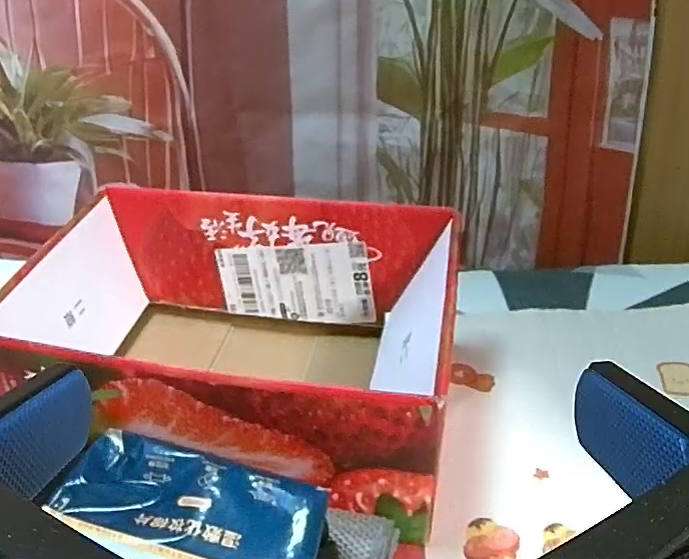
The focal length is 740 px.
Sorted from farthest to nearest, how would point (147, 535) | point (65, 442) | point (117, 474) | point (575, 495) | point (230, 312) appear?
point (230, 312)
point (575, 495)
point (117, 474)
point (147, 535)
point (65, 442)

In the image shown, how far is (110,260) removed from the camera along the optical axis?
626 millimetres

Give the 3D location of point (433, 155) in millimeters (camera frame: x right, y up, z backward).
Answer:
(99, 137, -820)

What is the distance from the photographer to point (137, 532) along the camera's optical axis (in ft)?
1.193

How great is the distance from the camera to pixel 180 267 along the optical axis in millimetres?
650

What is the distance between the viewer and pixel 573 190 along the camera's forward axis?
82.3 cm

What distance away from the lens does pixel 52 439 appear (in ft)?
0.356

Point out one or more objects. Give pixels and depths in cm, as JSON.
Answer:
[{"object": "red strawberry-print cardboard box", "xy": [208, 395], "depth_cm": 41.8}, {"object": "blue soft pouch", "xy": [193, 515], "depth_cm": 37.3}]

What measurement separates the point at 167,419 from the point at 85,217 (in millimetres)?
235

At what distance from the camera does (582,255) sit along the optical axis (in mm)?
862

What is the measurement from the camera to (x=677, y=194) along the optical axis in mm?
790

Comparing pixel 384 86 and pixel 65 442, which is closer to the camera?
pixel 65 442

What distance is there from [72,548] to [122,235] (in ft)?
2.009

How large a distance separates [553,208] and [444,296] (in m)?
0.399

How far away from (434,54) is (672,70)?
0.263 meters

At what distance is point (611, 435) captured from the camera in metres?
0.123

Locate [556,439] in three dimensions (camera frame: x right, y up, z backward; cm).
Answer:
(15.8, -12.3, -54.0)

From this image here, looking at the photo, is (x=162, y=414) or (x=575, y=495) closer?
(x=162, y=414)
